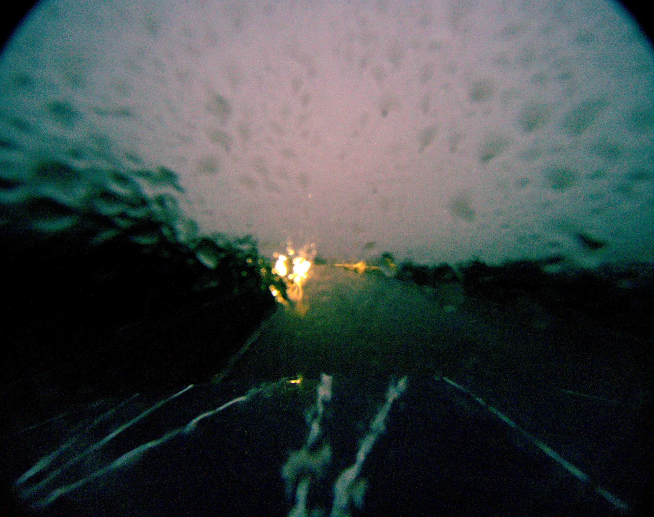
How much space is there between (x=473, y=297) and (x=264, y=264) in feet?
85.3

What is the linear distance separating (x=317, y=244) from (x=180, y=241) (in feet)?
23.1

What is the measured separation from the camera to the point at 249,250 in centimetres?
2970

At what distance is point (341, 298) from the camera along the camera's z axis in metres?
9.47

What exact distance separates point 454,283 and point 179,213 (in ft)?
37.7

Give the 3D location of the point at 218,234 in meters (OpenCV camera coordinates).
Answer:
(-6.36, -1.54, 13.26)

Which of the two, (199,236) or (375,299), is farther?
(199,236)

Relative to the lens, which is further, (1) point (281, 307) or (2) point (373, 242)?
(1) point (281, 307)

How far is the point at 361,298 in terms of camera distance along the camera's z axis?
370 inches

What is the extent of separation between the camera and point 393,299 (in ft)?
29.6

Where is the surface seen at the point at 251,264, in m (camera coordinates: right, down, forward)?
(-9.77, 0.46, 29.27)

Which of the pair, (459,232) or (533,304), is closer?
(459,232)

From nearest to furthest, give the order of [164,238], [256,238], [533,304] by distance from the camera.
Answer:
1. [164,238]
2. [533,304]
3. [256,238]

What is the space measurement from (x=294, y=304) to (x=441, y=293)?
20.7 feet

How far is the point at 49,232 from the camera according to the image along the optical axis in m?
5.63

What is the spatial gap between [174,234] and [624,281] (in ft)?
221

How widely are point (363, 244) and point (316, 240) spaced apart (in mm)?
593

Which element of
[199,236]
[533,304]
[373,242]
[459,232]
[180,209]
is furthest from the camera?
[533,304]

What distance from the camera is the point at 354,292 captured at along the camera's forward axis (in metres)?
11.2

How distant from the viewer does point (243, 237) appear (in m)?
29.0

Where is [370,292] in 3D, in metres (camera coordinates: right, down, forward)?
(2.03, 1.51, 11.03)

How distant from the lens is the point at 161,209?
24.2ft

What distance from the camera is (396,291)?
435 inches
